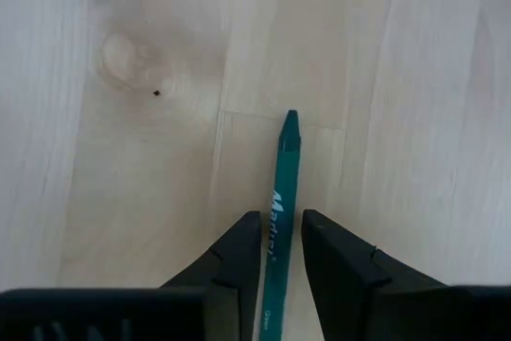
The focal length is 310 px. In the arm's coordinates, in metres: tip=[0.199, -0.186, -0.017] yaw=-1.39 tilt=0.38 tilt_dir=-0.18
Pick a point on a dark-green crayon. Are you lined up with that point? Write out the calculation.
Dark-green crayon: pixel (281, 180)
Going straight down, the gripper lands at: (278, 227)
Gap right in the picture ≈ -0.001 m
Gap up in the picture ≈ 0.017 m
Picture right, in the arm's axes = (cos(yaw), sin(yaw)) = (cos(-1.39), sin(-1.39)) = (0.180, -0.984)
Picture up, in the arm's axes = (-sin(yaw), cos(yaw)) = (0.984, 0.180)
Move = gap right × picture right + gap up × picture up = -0.001 × (0.180, -0.984) + 0.017 × (0.984, 0.180) = (0.017, 0.004) m
New position = tip + move = (0.199, -0.186) + (0.017, 0.004) = (0.216, -0.182) m
Length of the move = √(0.017² + 0.004²) = 0.017 m
Lined up (within 0.02 m)? 0.017 < 0.02, so yes
